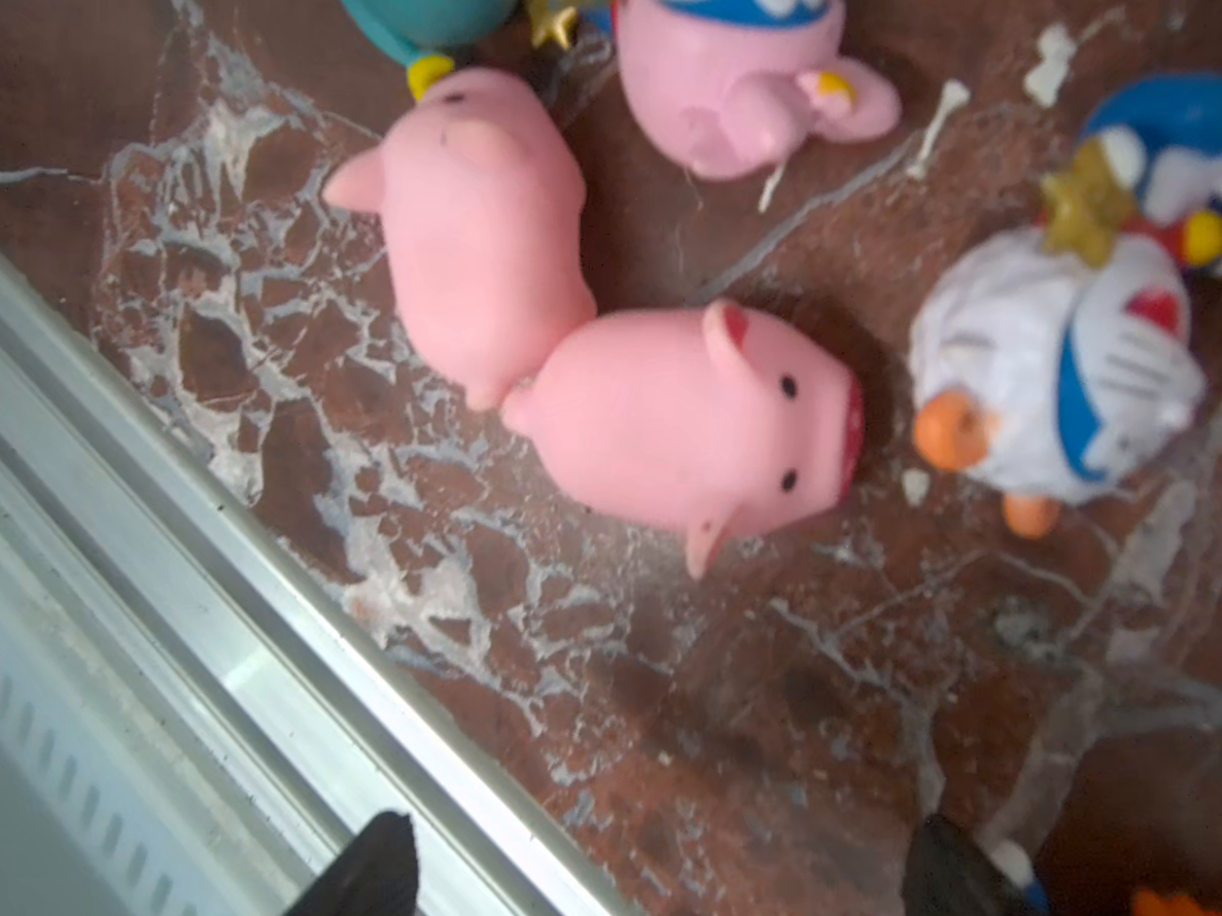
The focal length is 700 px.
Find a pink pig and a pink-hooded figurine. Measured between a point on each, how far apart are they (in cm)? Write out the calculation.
Pink pig: pixel (474, 182), depth ≈ 10.0 cm
Pink-hooded figurine: pixel (741, 79), depth ≈ 8.2 cm
Gap in the image plane ≈ 3.6 cm
Depth gap = 10.0 - 8.2 = 1.8 cm
Distance = √(gap in the image plane² + depth gap²) = √(3.6² + 1.8²) = 4.0 cm
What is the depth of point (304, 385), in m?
0.150
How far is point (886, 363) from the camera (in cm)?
10.5
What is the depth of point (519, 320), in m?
0.104
